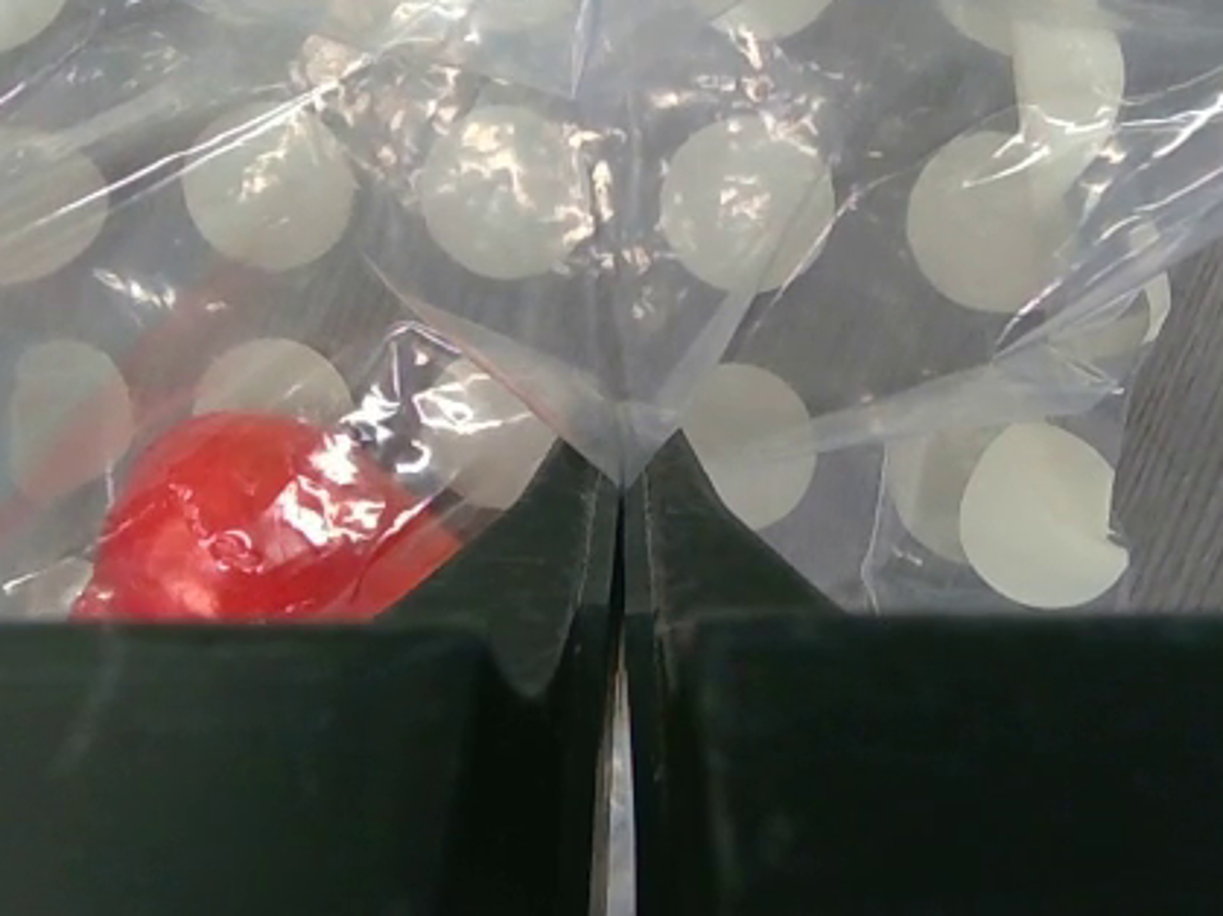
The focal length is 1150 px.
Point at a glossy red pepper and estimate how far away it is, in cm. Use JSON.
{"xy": [249, 517], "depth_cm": 18.7}
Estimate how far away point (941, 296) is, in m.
0.20
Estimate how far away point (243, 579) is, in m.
0.18
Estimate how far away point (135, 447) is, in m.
0.20
